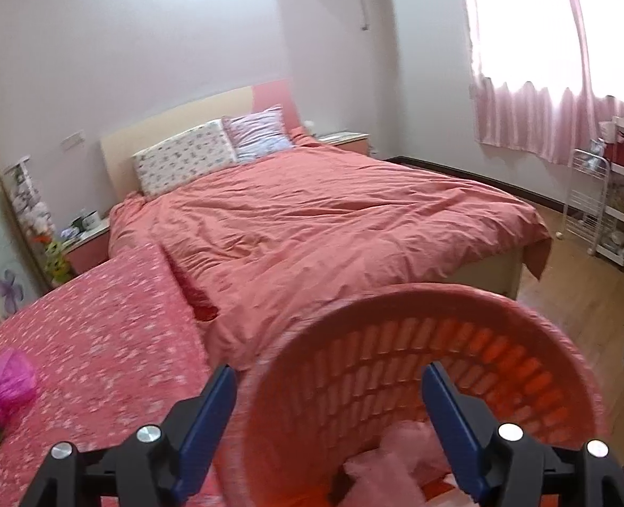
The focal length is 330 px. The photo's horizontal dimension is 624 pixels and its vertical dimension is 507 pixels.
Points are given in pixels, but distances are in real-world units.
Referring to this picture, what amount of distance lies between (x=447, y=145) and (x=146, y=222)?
241.6 centimetres

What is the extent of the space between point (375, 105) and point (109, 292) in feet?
9.889

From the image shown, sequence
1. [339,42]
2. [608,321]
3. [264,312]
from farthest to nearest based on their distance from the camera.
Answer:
1. [339,42]
2. [608,321]
3. [264,312]

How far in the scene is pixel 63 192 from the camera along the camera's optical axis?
1.879 meters

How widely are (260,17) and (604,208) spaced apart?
272.5cm

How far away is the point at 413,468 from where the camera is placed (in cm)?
30.5

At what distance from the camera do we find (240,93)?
2.239 m

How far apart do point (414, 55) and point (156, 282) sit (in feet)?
9.817

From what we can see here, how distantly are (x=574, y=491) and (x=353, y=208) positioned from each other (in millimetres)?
1140

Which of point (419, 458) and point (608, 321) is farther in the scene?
point (608, 321)

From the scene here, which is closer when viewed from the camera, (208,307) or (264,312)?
(208,307)

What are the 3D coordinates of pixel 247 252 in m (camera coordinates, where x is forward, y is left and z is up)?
(0.995, 0.199, 0.005)

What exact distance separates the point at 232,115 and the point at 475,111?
184.7 cm

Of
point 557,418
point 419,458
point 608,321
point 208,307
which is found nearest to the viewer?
point 557,418

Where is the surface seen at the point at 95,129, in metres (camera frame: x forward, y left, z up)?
(1.866, 1.570, 0.942)

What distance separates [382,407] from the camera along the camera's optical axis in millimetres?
352

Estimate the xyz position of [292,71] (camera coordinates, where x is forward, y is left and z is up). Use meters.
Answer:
(2.421, 0.176, 1.518)

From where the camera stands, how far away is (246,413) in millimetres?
210

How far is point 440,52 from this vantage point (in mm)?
2224

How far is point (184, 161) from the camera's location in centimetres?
202.1

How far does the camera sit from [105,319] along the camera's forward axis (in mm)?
336

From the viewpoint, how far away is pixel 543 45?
139.3cm
